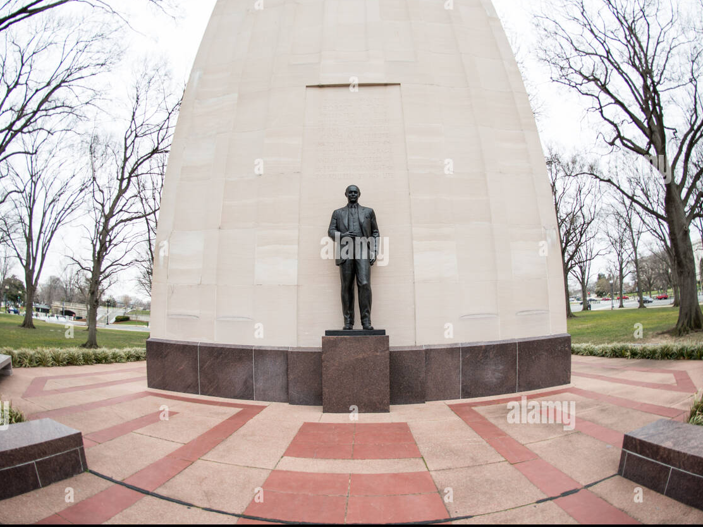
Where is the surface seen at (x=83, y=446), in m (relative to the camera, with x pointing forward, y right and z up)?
(4.89, -3.60, -2.47)

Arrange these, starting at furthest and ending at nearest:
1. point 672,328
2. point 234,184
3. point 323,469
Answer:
1. point 672,328
2. point 234,184
3. point 323,469

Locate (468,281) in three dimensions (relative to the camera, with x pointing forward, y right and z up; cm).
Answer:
(841, 268, -42)

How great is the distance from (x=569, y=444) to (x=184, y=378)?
25.3 ft

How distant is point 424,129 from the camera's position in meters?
8.76

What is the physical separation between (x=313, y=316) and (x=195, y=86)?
7116 mm

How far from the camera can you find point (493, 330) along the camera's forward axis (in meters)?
8.37

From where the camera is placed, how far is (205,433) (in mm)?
5931

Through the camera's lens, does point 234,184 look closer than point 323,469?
No

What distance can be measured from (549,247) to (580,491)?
6640 millimetres

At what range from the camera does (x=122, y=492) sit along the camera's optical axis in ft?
13.4

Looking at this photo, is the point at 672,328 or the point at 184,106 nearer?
the point at 184,106

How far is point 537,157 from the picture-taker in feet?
31.9

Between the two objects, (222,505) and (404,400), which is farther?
(404,400)

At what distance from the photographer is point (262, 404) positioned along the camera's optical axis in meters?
7.55

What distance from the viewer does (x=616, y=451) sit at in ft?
16.1

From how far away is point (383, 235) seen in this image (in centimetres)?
828

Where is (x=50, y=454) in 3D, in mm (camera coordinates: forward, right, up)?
(4282, -3552, -2254)

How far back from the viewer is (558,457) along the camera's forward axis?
4835mm

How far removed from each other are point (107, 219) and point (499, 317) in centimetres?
2187

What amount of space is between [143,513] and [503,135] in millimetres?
10103
